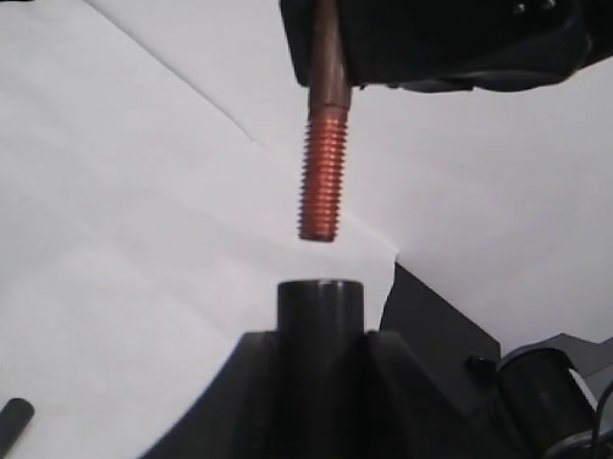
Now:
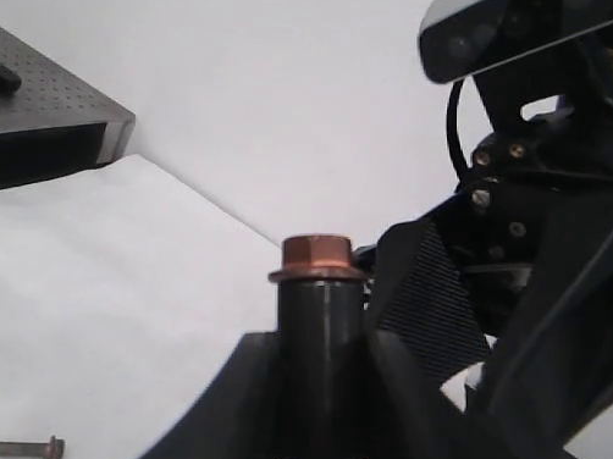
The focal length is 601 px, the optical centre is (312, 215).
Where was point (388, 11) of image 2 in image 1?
out of view
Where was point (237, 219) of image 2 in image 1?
[180, 78]
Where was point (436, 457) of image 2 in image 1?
on the gripper
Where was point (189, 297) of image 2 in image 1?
[125, 151]
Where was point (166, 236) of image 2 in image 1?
[101, 85]
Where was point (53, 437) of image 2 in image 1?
out of view
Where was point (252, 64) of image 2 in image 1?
out of view
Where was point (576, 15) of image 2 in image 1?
moved
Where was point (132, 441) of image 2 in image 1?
[58, 287]
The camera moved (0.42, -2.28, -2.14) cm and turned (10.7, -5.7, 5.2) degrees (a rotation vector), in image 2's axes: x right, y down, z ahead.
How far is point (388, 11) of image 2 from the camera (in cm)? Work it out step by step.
Same point in image 1: out of view, so can't triangulate
Depth by eye ≈ 73.5 cm
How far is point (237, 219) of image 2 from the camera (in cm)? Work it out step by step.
Same point in image 1: (180, 78)
Lens distortion: small
Without the rotation = (180, 78) rotated by (-10.7, 5.7, -5.2) degrees = (238, 203)
Shift in y = 203 - 219 = -16 px
Pixels from centre = 203 - 215 = -12 px
Depth = (focal length · move down - pixels from centre · move ahead) / shift = (601 · (-2.28) - (-12) · (-2.14)) / (-16) = (-1370.28 - 25.68) / (-16) = -1395.96 / (-16) = 87.2 cm
